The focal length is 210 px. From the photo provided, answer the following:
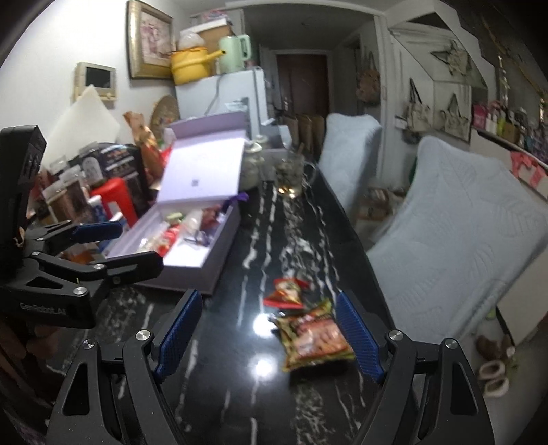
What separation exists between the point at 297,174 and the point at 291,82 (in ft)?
12.140

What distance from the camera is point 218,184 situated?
476mm

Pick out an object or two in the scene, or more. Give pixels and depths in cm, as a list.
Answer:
- black marbled desk (218, 341): 24.7 cm
- green-and-orange snack packet (312, 337): 20.0 cm
- smaller red packet (285, 293): 26.5 cm

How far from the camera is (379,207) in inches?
64.18

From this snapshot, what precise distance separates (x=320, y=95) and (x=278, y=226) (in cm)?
387.3

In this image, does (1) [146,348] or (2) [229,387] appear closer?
(1) [146,348]

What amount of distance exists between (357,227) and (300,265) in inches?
58.94

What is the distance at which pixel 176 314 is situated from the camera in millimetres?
88

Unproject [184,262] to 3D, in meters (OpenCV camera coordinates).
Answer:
(-0.163, 0.056, 0.380)

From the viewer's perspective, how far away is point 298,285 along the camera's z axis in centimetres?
28.6

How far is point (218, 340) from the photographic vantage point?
249 millimetres

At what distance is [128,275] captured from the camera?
0.102 m

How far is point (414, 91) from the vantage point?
4.276ft

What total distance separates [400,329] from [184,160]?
2.350 ft

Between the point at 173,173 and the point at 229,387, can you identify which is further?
the point at 173,173

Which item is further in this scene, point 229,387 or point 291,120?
point 291,120

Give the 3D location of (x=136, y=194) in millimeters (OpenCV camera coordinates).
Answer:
(-389, -115, 523)

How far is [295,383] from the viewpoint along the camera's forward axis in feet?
0.638
